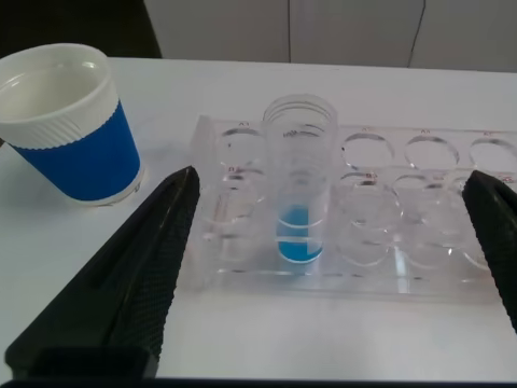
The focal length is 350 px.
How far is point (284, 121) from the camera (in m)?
0.146
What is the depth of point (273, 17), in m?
1.029
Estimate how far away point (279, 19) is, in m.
1.041
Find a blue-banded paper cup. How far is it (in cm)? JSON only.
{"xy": [57, 119], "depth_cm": 18.9}
